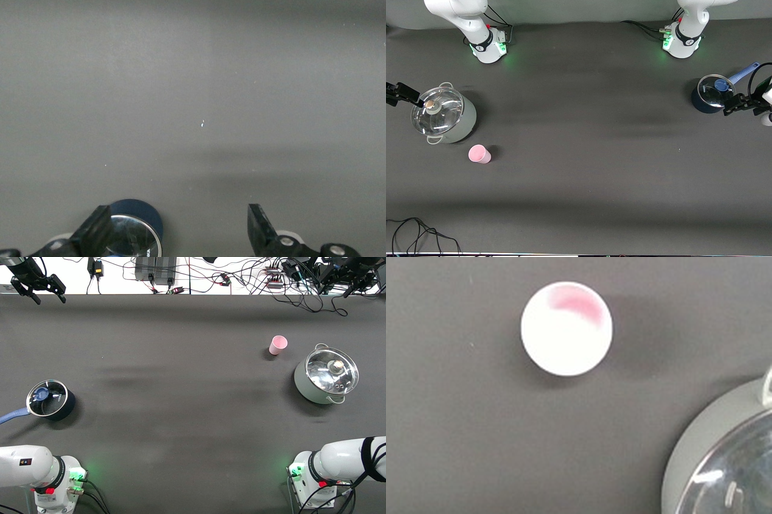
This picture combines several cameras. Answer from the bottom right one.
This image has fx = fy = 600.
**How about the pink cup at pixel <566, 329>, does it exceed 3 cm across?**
Yes.

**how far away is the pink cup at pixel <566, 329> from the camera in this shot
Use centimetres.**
53.5 cm.

